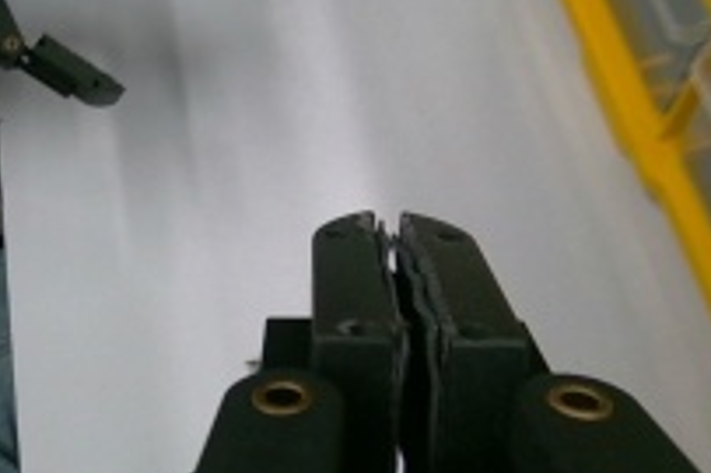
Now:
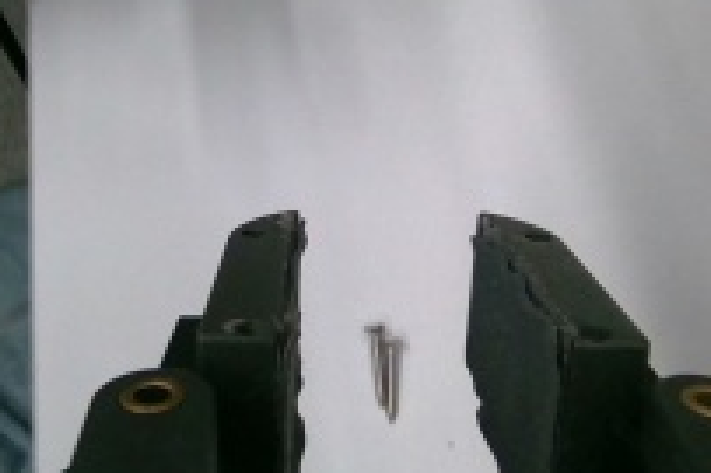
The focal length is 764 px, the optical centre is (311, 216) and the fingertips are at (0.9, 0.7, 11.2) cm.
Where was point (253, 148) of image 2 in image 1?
[168, 242]
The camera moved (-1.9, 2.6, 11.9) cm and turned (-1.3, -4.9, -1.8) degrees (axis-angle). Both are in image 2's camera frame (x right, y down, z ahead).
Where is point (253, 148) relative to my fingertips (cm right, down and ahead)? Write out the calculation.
Same point in image 1: (168, 242)
Lens distortion: small
With the camera's turn undone = (168, 242) rotated by (1.3, 4.9, 1.8) degrees = (234, 221)
Disparity in y = 221 - 148 = 73 px
Pixels from centre = 221 - 216 = 5 px
Depth = (focal length · move down - pixels from centre · move ahead) / disparity = (764 · 2.6 - 5 · 11.9) / 73 = (1986.4 - 59.5) / 73 = 1926.9 / 73 = 26.4 cm
Right of the camera = (x - centre x) · depth / focal length = (253 - 311) · 26.4 / 764 = -2.0 cm
Down from the camera = (y - centre y) · depth / focal length = (148 - 216) · 26.4 / 764 = -2.3 cm
From the fingertips = (right, down, depth) - fingertips = (-2.0, -2.3, 26.4) - (0.9, 0.7, 11.2) = (-2.9, -3.0, 15.2) cm
Between the fingers? no
